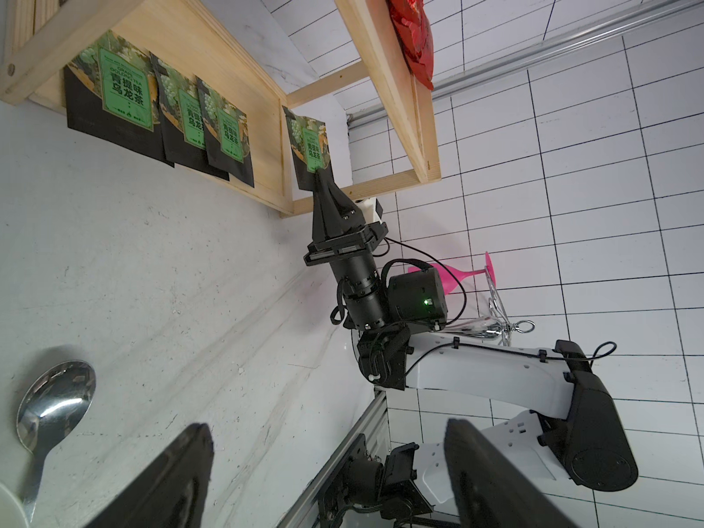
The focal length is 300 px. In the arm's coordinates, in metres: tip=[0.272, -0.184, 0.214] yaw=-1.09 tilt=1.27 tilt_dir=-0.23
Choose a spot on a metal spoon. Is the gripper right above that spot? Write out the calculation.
Metal spoon: at (57, 398)
Spot straight below the gripper: (30, 411)
Gap right in the image ≈ 0.009 m
Gap up in the image ≈ 0.005 m
Image right, in the arm's axes = (cos(yaw), sin(yaw)) = (cos(-1.09), sin(-1.09)) = (0.462, -0.887)
Image up, in the arm's axes = (-sin(yaw), cos(yaw)) = (0.887, 0.462)
Move = gap right × image right + gap up × image up = 0.009 × (0.462, -0.887) + 0.005 × (0.887, 0.462) = (0.009, -0.006) m
New position = tip + move = (0.272, -0.184) + (0.009, -0.006) = (0.281, -0.190) m
Distance to move = √(0.009² + (-0.006)²) = 0.011 m
Lined up (within 0.02 m)? 0.011 < 0.02, so yes
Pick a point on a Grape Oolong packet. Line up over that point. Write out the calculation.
Grape Oolong packet: at (184, 141)
Spot straight below the gripper: (30, 411)
Gap right in the image ≈ 0.051 m
Gap up in the image ≈ 0.212 m
Image right, in the arm's axes = (cos(yaw), sin(yaw)) = (cos(-1.09), sin(-1.09)) = (0.462, -0.887)
Image up, in the arm's axes = (-sin(yaw), cos(yaw)) = (0.887, 0.462)
Move = gap right × image right + gap up × image up = 0.051 × (0.462, -0.887) + 0.212 × (0.887, 0.462) = (0.212, 0.053) m
New position = tip + move = (0.272, -0.184) + (0.212, 0.053) = (0.484, -0.131) m
Distance to move = √(0.212² + 0.053²) = 0.219 m
Lined up to begin with (within 0.02 m)? 0.219 ≥ 0.02, so no
